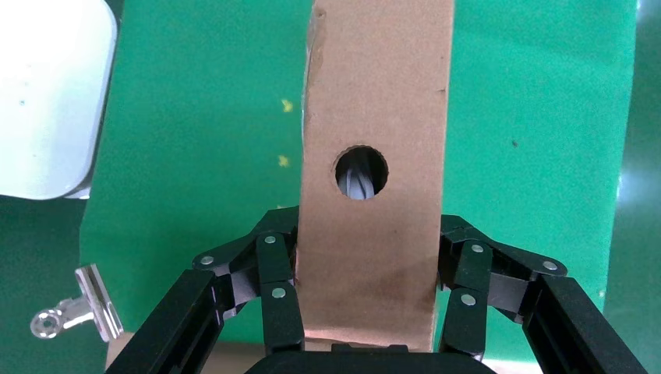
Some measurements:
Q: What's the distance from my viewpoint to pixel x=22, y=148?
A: 34.0 centimetres or so.
